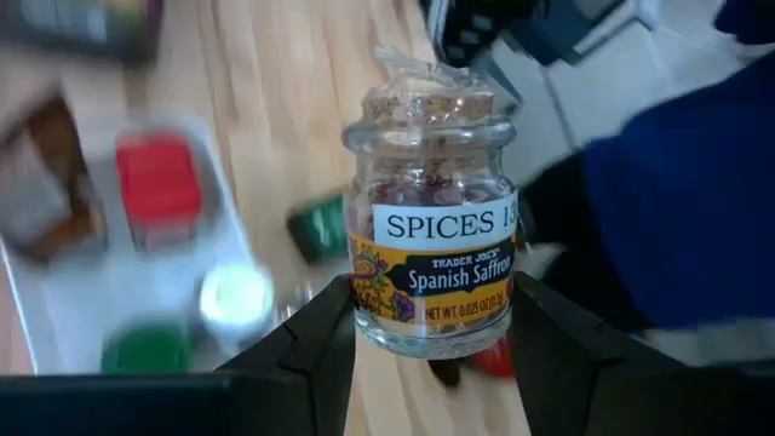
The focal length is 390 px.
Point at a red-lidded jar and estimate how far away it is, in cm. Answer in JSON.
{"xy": [158, 171], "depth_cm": 27.2}
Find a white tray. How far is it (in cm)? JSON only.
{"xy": [81, 297], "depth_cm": 29.4}
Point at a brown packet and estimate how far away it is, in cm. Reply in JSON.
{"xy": [52, 223], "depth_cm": 26.5}
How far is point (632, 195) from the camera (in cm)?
66.6
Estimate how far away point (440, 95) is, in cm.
7.6
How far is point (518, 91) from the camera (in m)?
2.212
